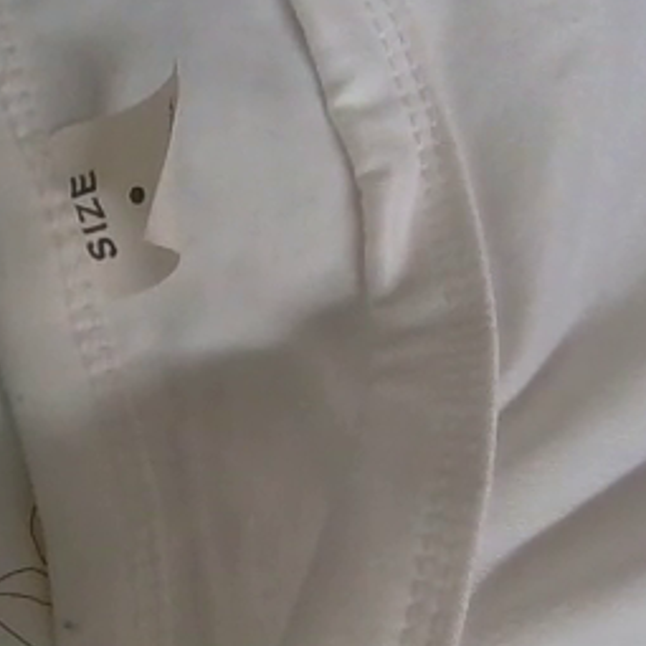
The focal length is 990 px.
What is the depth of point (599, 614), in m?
0.156
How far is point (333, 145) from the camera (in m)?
0.147
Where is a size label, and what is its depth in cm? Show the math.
Pixel: (130, 211)
Endpoints: (115, 112), (115, 297)
Apparent size = 297 − 112 = 185 px
Actual size ≈ 2.6 cm
Depth = focal length × actual size / apparent size = 990 × 2.6 / 185 = 13.9 cm
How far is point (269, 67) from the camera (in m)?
0.146
